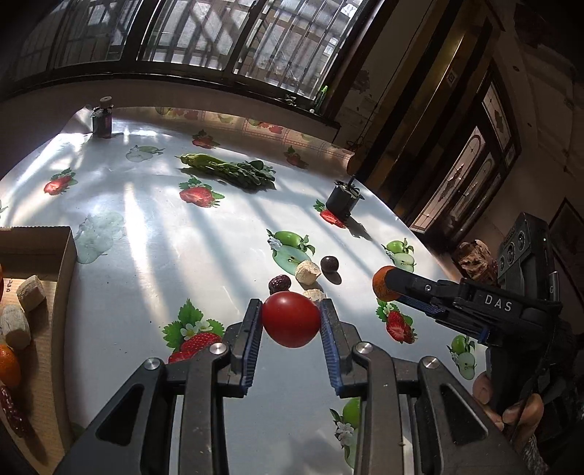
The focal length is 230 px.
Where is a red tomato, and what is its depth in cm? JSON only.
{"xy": [291, 319], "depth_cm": 10.6}
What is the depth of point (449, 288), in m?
0.124
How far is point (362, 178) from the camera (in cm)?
146.4
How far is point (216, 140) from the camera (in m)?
0.527
